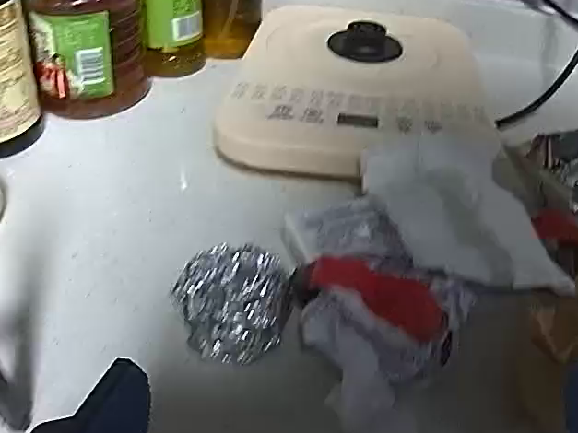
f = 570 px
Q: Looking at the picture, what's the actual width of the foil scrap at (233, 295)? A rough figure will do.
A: That'd be about 45 millimetres.
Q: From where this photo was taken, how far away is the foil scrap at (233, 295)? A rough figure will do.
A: The foil scrap at (233, 295) sits about 213 millimetres away.
